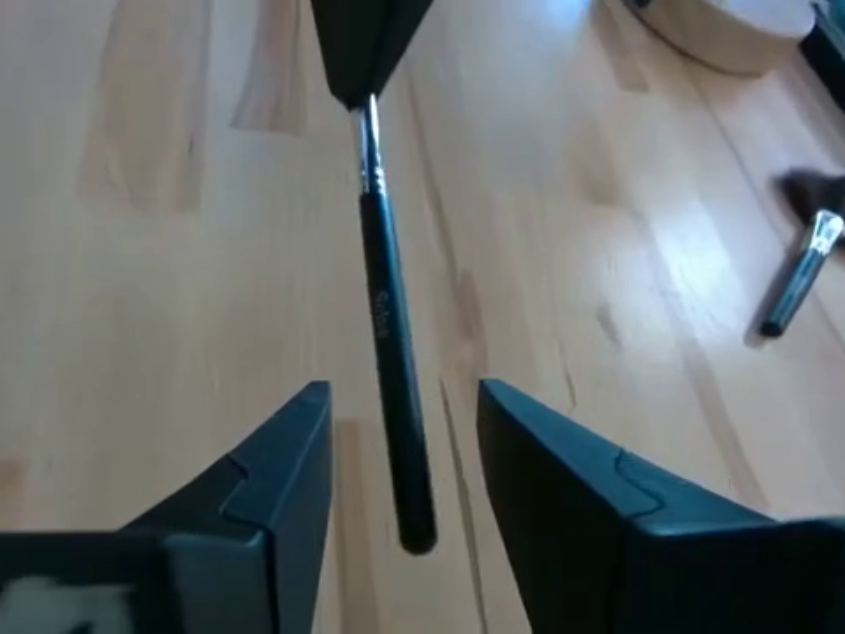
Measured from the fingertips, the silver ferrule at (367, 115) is 9.9cm away.
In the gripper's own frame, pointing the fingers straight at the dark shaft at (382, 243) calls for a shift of 0.6cm left and 2.3cm up.
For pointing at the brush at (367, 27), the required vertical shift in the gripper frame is up.
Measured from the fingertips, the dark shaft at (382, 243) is 4.5cm away.
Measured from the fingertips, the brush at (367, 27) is 10.5cm away.
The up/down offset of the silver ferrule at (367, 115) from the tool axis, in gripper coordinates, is 5.1cm up.
